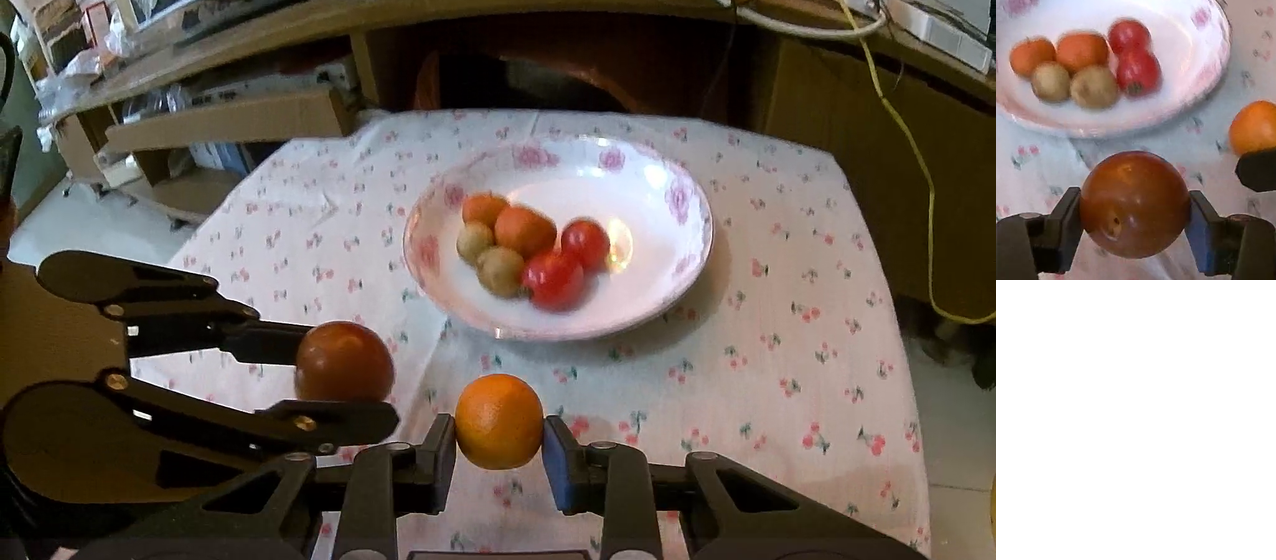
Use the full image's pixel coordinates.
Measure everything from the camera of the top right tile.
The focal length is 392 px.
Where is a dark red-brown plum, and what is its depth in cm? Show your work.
Position in the image: (1134, 203)
Edge pixels: (1094, 168), (1174, 240)
Size in the image = √((1174 − 1094)² + (240 − 168)²) = 108 px
Real size ≈ 3.9 cm
Depth = focal length × real size / size in the image = 392 × 3.9 / 108 = 14.2 cm
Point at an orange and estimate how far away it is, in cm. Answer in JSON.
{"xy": [1262, 128], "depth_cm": 16.6}
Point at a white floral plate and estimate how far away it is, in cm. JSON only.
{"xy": [1199, 16], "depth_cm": 28.8}
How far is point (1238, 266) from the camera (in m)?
0.077
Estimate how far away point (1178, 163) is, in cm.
23.4
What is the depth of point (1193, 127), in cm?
25.2
